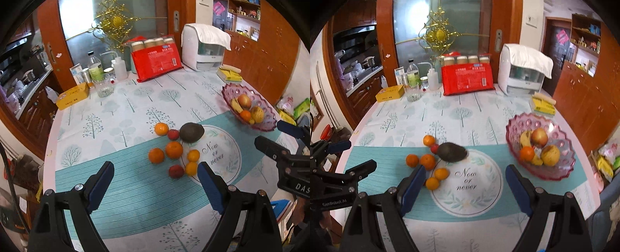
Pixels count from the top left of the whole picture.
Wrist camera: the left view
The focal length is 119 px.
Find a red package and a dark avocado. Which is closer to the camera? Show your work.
Red package: at (157, 60), depth: about 50.9 cm
Dark avocado: at (192, 132), depth: about 30.0 cm
Depths: 30.0 < 50.9
Closer to the camera: dark avocado
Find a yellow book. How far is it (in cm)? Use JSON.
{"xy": [229, 76], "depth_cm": 51.2}
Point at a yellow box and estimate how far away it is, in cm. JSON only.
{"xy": [72, 96], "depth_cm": 47.1}
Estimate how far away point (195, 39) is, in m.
0.453
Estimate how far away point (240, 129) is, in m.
0.355
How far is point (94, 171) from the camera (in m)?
0.294
